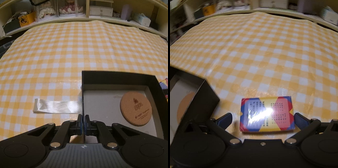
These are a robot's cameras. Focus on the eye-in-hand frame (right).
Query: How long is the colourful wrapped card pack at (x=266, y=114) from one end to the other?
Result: 75 mm.
